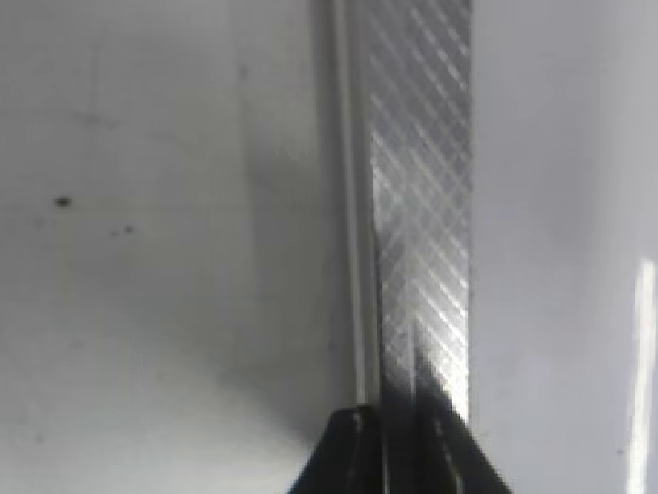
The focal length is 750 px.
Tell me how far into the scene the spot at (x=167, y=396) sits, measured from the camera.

12.6 cm

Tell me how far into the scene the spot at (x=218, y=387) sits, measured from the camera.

12.7 cm

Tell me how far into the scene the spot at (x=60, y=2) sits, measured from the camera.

10.5 cm

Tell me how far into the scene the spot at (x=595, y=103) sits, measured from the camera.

11.8 cm

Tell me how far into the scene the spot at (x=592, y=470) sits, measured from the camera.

14.7 cm

